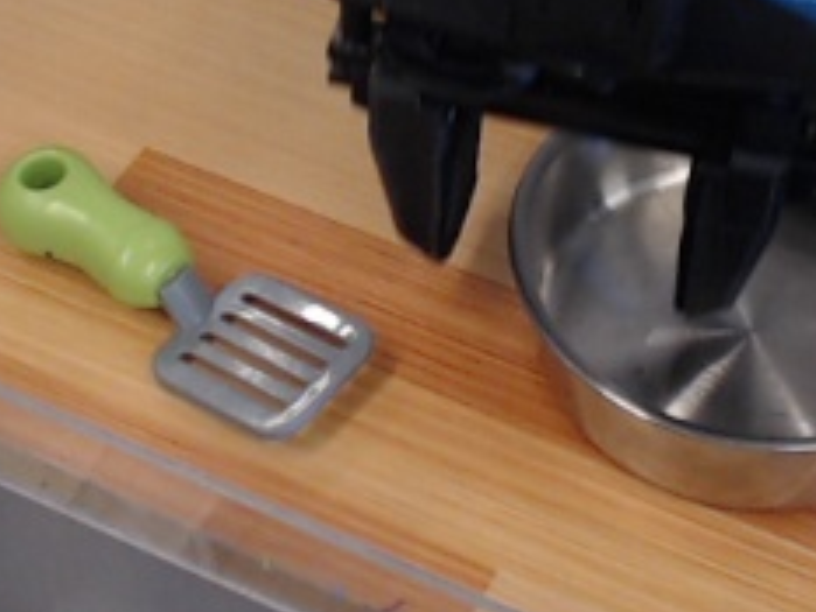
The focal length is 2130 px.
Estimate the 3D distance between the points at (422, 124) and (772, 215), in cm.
6.7
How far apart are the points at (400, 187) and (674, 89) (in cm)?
5.7
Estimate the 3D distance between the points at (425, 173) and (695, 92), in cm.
5.4
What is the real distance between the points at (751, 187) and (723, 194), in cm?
0.6
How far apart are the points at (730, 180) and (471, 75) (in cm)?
5.3
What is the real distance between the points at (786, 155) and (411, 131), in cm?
7.0
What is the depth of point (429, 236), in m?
0.423
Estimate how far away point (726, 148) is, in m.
0.389
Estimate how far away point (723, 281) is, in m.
0.410
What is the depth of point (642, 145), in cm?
40.1
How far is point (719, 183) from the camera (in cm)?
38.9
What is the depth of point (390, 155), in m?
0.406
